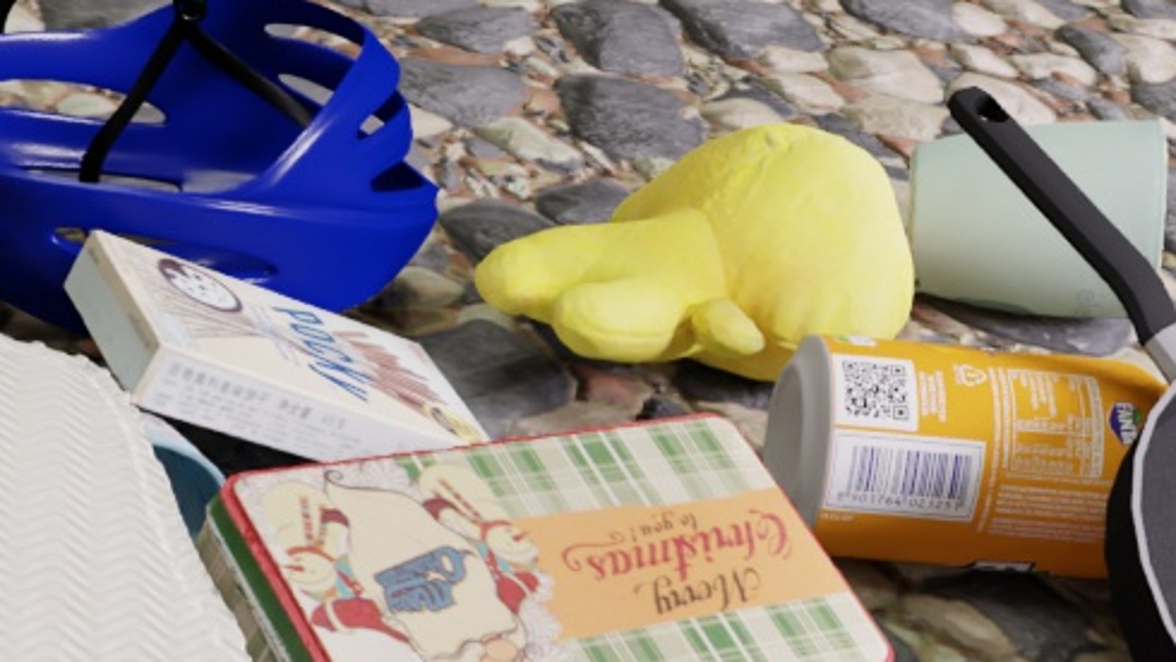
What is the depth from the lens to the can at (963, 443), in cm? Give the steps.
Edge pixels: (768, 410), (1135, 443)
Real span across the view ~ 13.2 cm
Span in the image = sqrt((1135 - 768)**2 + (443 - 410)**2) = 368 px
Focal length ~ 2200 px
Distance from the camera = focal length * real span / span in the image = 2200 * 13.2 / 368 = 78.9 cm
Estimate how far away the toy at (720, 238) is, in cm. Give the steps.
Edge pixels: (492, 305), (884, 167)
Real span across the view ~ 16.6 cm
Span in the image = sqrt((884 - 492)**2 + (305 - 167)**2) = 416 px
Distance from the camera = focal length * real span / span in the image = 2200 * 16.6 / 416 = 87.8 cm
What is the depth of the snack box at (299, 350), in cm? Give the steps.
Edge pixels: (64, 289), (486, 436)
Real span across the view ~ 15.9 cm
Span in the image = sqrt((486 - 64)**2 + (436 - 289)**2) = 447 px
Distance from the camera = focal length * real span / span in the image = 2200 * 15.9 / 447 = 78.3 cm
